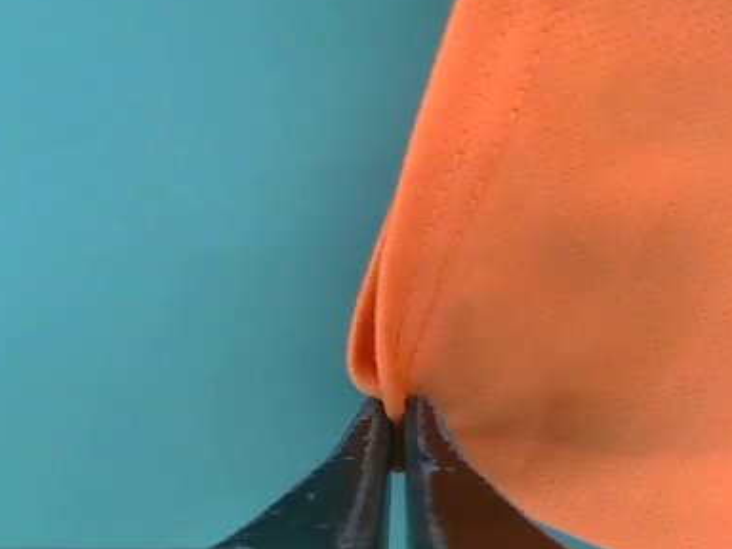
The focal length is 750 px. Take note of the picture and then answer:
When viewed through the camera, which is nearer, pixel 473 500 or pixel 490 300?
pixel 473 500

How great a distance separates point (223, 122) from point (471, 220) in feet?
0.15

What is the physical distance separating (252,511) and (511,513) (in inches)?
3.60

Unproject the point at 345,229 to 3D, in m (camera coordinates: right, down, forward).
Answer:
(-0.003, -0.008, 0.135)

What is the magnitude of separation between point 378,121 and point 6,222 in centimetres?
6.9

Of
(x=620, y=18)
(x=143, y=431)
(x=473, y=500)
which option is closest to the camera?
(x=473, y=500)

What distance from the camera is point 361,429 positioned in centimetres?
12.3

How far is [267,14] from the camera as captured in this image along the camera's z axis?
0.12 m

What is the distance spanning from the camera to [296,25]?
0.12m

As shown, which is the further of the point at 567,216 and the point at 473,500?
the point at 567,216

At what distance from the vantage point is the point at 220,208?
0.442ft

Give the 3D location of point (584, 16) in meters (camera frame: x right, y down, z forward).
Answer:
(0.034, -0.040, 0.115)

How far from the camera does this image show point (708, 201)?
12.5 cm

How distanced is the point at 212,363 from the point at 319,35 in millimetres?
66

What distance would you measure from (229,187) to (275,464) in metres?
0.06

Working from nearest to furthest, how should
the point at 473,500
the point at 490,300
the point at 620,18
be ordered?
the point at 473,500 < the point at 620,18 < the point at 490,300

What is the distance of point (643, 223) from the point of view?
127mm

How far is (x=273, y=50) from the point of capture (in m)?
0.12

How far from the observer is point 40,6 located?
122 mm

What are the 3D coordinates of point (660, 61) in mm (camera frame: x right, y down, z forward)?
(47, -34, 117)

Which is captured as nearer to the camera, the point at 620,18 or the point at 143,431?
the point at 620,18

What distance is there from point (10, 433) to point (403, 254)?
0.304 ft

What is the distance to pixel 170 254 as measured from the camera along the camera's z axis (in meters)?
0.14
